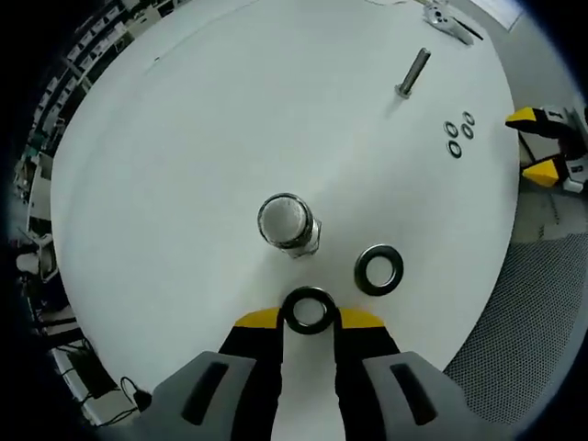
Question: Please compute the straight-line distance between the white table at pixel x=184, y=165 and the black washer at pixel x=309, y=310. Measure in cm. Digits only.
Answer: 16

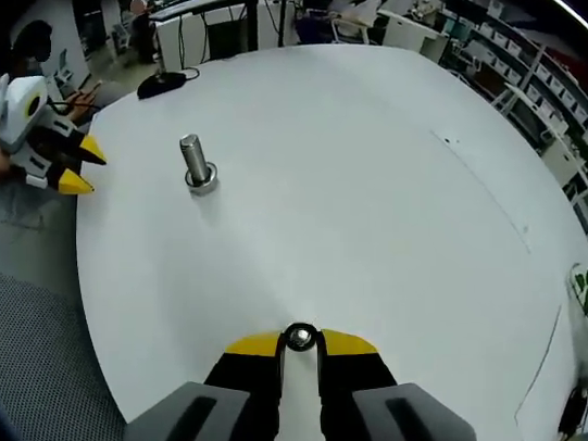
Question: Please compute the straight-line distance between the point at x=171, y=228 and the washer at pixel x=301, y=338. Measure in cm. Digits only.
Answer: 18

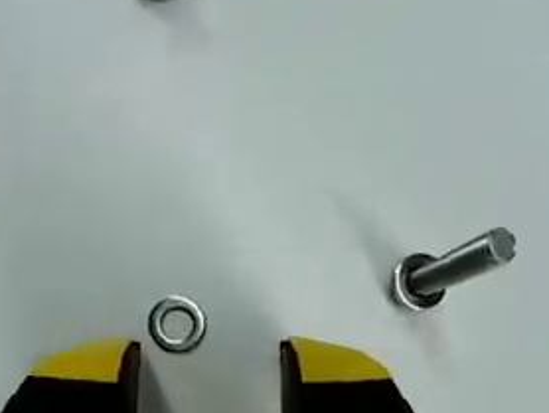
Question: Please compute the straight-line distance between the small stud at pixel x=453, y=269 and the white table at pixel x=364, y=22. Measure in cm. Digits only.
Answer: 14

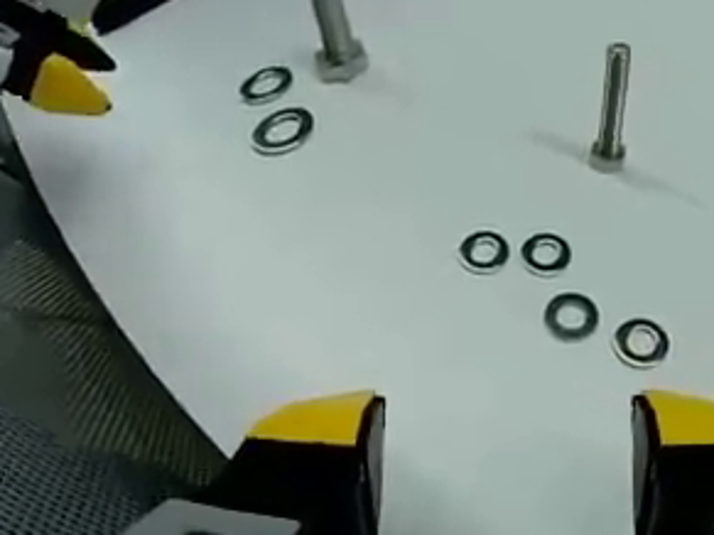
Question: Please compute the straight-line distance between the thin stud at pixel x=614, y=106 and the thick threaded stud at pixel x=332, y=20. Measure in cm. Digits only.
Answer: 17

